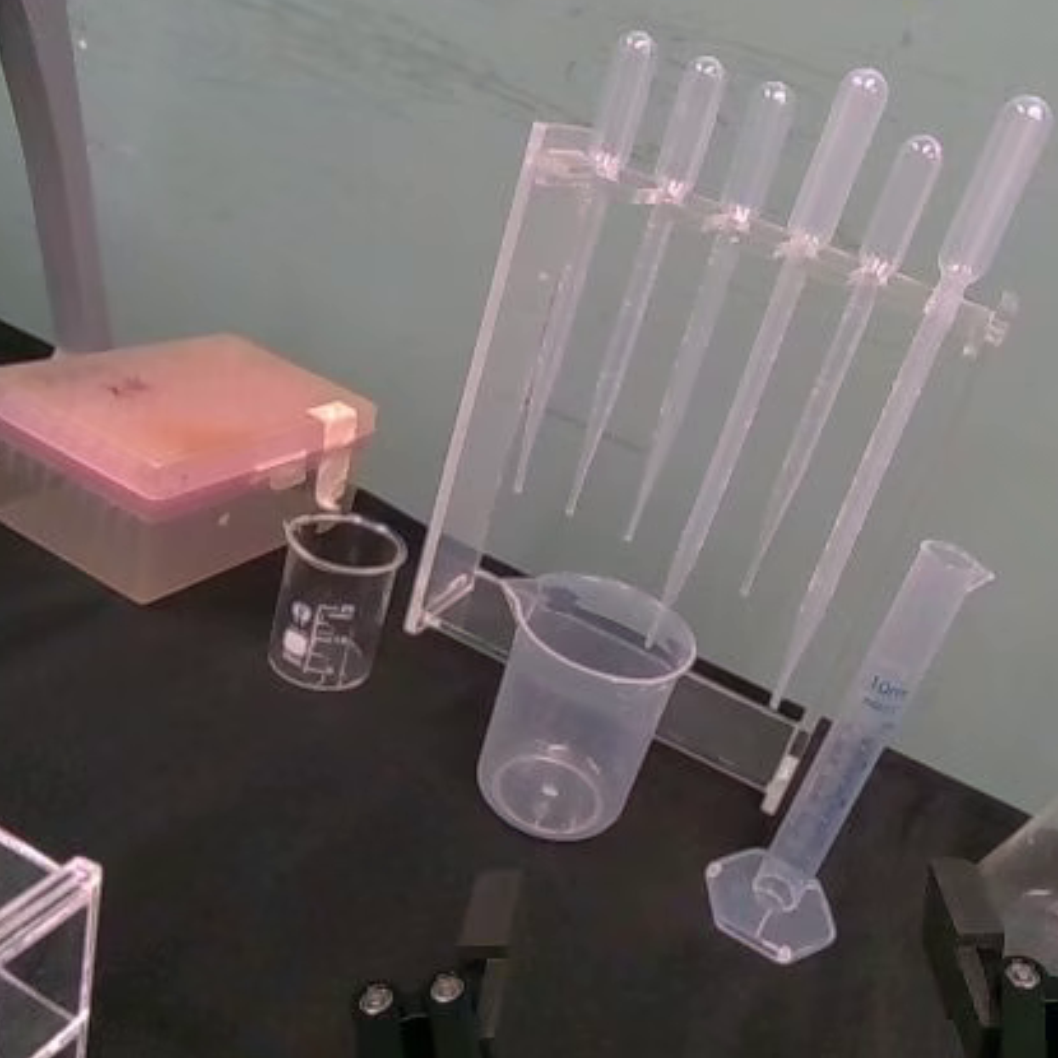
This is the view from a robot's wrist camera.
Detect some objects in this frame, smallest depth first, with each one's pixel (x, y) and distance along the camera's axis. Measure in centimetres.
- plastic transfer pipette: [1010, 151]; 27.3 cm
- plastic transfer pipette: [860, 100]; 28.1 cm
- plastic transfer pipette: [903, 200]; 30.3 cm
- plastic transfer pipette: [763, 133]; 30.4 cm
- plastic transfer pipette: [628, 77]; 31.0 cm
- plastic transfer pipette: [773, 901]; 31.1 cm
- clear plastic beaker: [340, 572]; 31.4 cm
- clear plastic beaker: [592, 669]; 31.5 cm
- plastic transfer pipette: [689, 128]; 31.6 cm
- clear acrylic holder: [480, 534]; 39.8 cm

